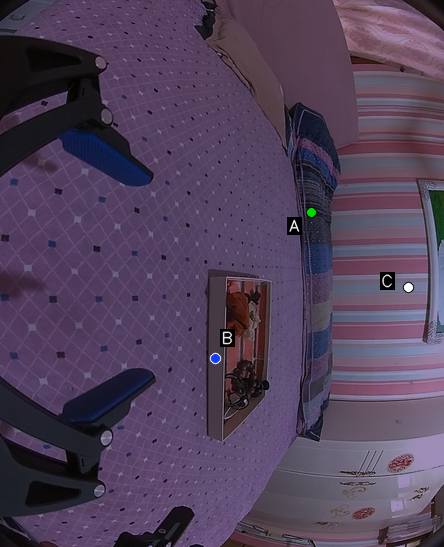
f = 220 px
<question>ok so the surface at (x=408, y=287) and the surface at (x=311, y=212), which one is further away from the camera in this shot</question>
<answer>the surface at (x=408, y=287)</answer>
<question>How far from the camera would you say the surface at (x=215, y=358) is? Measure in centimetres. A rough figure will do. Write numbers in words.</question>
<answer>thirty-seven centimetres</answer>
